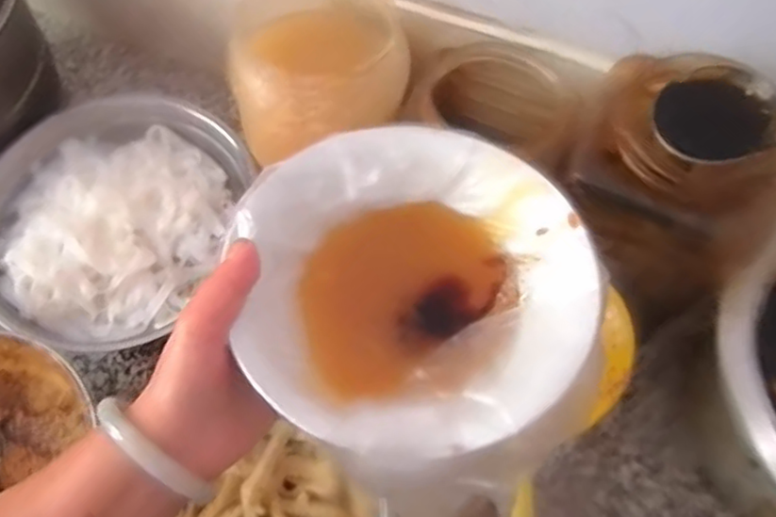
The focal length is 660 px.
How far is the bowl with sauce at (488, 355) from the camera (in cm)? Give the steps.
Endpoints: (233, 326), (599, 326)
Actual size: about 20.0 cm
Apparent size = 599 - 233 = 366 px
Distance = focal length * actual size / apparent size = 660 * 20.0 / 366 = 36.1 cm
